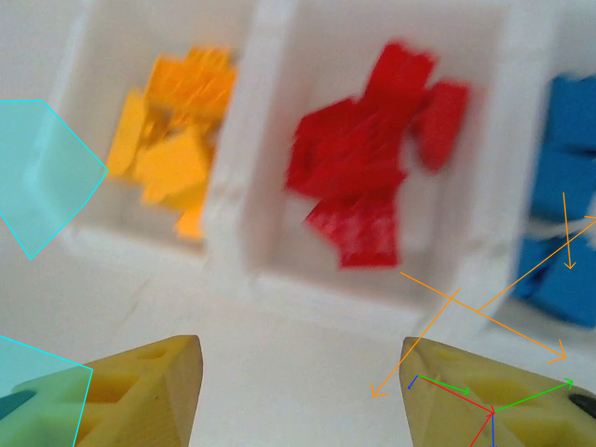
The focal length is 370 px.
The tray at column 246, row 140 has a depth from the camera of 179mm.
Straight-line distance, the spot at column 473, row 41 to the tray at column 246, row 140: 127mm.
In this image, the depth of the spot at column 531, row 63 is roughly 160mm.
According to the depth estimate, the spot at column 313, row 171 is 185mm from the camera.
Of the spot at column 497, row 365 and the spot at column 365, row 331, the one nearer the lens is the spot at column 497, row 365.
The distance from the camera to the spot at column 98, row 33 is 218mm.
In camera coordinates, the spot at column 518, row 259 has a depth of 190mm.
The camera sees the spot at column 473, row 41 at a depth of 186mm.
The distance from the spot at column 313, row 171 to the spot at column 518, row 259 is 117mm.
